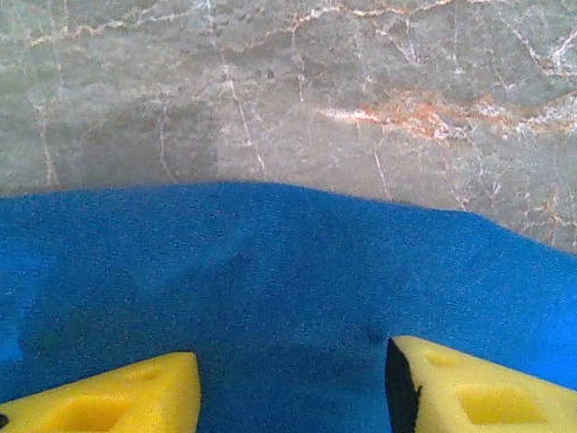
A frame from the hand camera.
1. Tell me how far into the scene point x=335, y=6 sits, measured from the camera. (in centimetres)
Somewhere near 9.8 centimetres.
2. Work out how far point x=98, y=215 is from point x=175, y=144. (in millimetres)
Approximately 20 millimetres.
